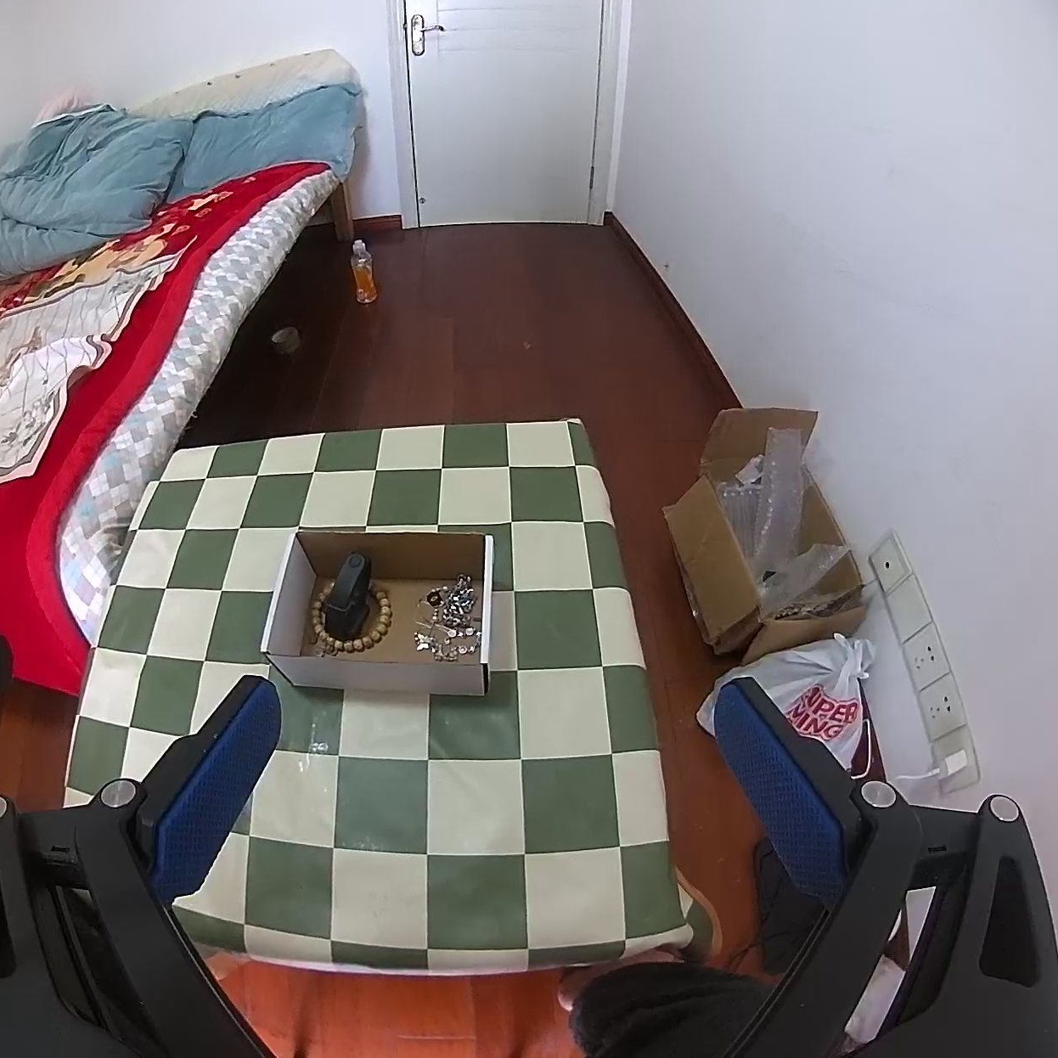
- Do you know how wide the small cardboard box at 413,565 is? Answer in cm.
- 14.0 centimetres
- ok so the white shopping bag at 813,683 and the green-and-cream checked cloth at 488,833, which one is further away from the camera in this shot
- the white shopping bag
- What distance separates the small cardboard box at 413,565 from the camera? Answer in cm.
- 49.2 centimetres
